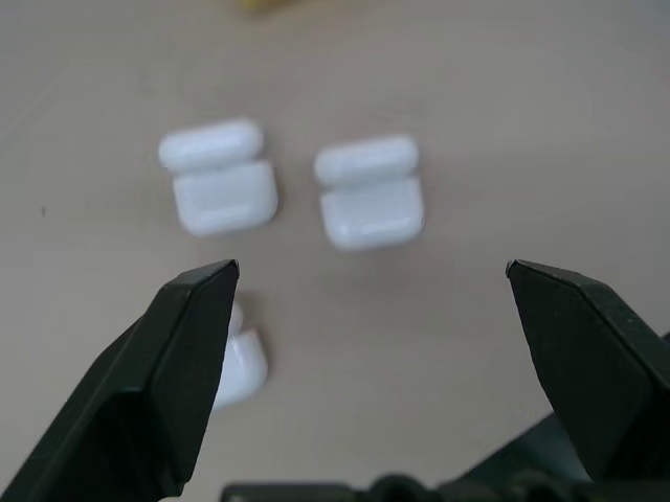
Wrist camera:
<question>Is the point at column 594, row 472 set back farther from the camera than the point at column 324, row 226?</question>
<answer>no</answer>
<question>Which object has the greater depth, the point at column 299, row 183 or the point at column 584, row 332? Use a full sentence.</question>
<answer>Of the point at column 299, row 183 and the point at column 584, row 332, the more remote from the camera is the point at column 299, row 183.</answer>
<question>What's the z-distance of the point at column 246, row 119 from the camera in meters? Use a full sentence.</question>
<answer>Along the camera's viewing axis, the point at column 246, row 119 is 0.216 m out.</answer>
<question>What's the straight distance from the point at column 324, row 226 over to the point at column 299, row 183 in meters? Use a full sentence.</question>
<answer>distance from the point at column 324, row 226 to the point at column 299, row 183 is roughly 0.026 m</answer>
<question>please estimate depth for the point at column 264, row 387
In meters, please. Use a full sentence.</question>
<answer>The point at column 264, row 387 lies at roughly 0.204 m from the camera.</answer>
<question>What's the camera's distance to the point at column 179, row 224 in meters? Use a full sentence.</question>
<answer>The camera's distance to the point at column 179, row 224 comes out to 0.211 m.</answer>
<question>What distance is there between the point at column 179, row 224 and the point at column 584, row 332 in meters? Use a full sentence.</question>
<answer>Measured point to point, the point at column 179, row 224 and the point at column 584, row 332 are 0.188 m apart.</answer>
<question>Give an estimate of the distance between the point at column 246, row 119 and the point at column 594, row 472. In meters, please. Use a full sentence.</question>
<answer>Taking depth into account, the point at column 246, row 119 and the point at column 594, row 472 are 0.203 m apart.</answer>
